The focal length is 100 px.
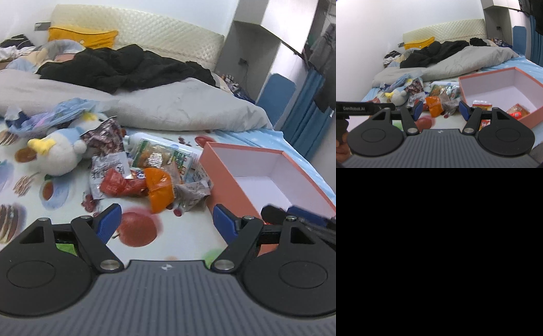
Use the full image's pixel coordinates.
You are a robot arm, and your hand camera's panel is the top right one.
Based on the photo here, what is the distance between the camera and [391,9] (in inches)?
62.00

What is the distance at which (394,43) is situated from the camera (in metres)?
1.968

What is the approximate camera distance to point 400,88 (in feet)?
1.650

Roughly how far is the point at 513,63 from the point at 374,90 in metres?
1.318

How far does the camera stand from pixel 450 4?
1557mm

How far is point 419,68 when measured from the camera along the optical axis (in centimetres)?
78.0

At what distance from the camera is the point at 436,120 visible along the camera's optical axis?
381 mm

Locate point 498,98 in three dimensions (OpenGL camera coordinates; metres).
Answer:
(0.274, -0.090, -0.399)

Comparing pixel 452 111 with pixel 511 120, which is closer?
pixel 511 120

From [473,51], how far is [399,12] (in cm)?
193.6

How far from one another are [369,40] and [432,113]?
177.2 cm

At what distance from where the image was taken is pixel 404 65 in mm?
904

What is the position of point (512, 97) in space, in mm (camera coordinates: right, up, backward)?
(347, -87, -372)

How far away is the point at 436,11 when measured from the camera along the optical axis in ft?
5.386

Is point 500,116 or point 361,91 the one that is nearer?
point 500,116

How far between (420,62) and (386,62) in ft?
4.276

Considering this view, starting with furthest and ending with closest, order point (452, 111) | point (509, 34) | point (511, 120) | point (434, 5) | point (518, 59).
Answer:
point (434, 5), point (509, 34), point (518, 59), point (452, 111), point (511, 120)
